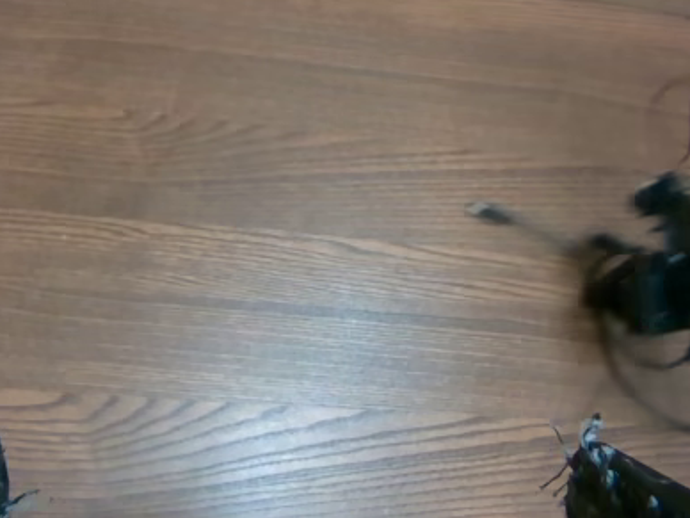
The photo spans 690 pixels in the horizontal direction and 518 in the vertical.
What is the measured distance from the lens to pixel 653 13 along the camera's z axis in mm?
800

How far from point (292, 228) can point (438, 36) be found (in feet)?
1.04

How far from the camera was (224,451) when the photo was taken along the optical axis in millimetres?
466

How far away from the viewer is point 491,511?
49.8 centimetres

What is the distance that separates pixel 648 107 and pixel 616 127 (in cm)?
6.0

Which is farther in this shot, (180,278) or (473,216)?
(473,216)

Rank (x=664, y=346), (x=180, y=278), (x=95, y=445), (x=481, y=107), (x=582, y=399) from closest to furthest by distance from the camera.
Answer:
(x=95, y=445), (x=180, y=278), (x=582, y=399), (x=664, y=346), (x=481, y=107)

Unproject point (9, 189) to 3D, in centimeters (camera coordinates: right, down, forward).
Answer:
(-31.0, -6.4, 50.7)

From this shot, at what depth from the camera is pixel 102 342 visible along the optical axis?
0.48m

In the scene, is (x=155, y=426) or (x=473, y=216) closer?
(x=155, y=426)

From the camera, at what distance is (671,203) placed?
50.7cm

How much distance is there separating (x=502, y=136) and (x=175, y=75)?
0.36 m

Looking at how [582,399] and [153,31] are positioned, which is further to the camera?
[153,31]

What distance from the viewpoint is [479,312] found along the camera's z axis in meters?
0.57

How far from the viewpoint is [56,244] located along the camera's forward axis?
498mm

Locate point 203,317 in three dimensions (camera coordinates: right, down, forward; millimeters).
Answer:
(-126, 52, 504)

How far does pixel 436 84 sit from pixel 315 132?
162 mm

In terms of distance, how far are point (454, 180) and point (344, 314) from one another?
0.20m

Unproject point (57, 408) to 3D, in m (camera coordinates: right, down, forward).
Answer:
(-0.233, 0.121, 0.448)

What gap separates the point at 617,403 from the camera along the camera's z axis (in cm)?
56.4

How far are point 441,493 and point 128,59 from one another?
0.52m

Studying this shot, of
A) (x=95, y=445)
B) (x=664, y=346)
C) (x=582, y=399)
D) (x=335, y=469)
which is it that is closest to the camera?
(x=95, y=445)

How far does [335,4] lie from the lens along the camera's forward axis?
68.3 centimetres
